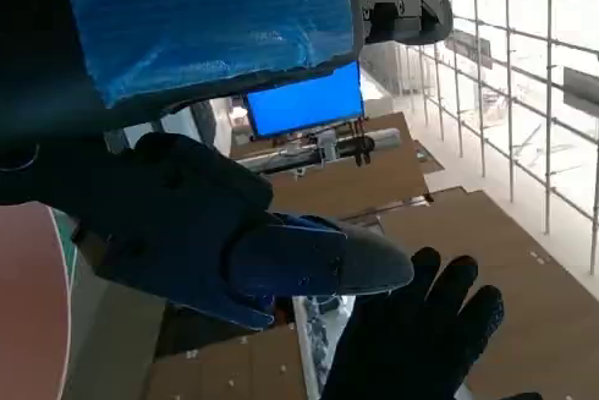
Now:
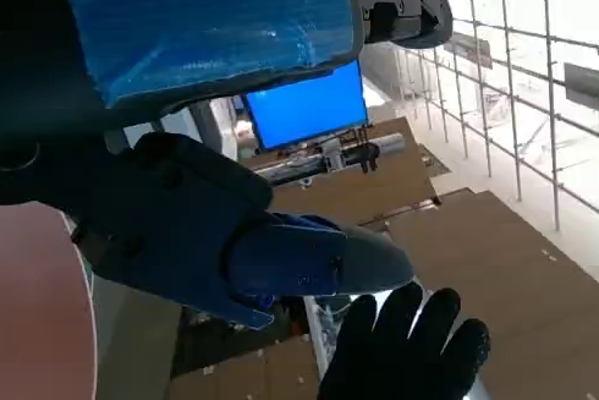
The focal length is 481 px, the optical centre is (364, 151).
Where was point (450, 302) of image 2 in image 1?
moved
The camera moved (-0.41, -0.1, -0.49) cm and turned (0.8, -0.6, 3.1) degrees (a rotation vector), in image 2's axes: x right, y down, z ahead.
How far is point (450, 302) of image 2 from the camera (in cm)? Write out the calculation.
In image 1: it moved, so can't triangulate
Depth by eye ≈ 29.7 cm
